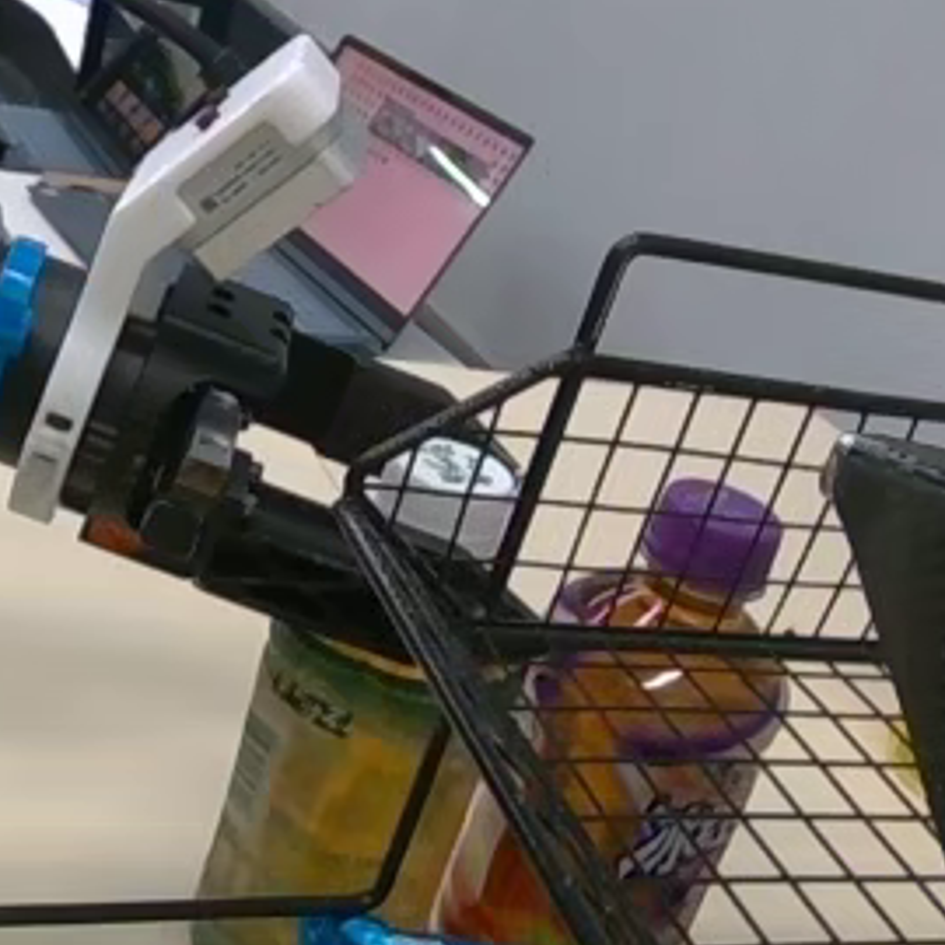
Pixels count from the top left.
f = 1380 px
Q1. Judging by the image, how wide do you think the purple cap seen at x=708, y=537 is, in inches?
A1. 1.2 inches.

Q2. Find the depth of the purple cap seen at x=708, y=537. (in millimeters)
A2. 319 millimeters.

